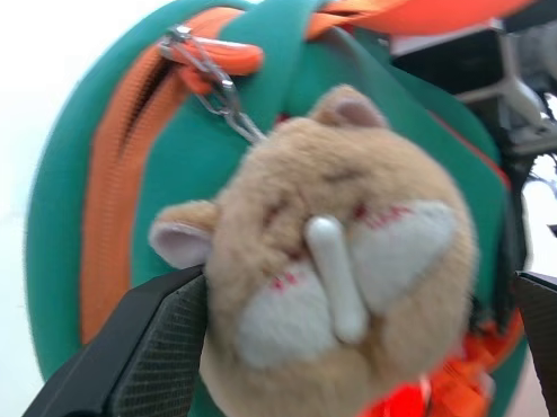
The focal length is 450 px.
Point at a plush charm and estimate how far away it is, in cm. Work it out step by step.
Position in the image: (335, 309)
Opposite edges: (243, 161), (399, 384)
Size in pixels = √((399 - 243)² + (384 - 161)²) = 272 px
Actual size ≈ 6.0 cm
Distance = focal length · actual size / size in pixels = 450 · 6.0 / 272 = 9.9 cm
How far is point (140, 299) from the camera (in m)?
0.078
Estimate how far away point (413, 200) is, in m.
0.095
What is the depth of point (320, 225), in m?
0.089
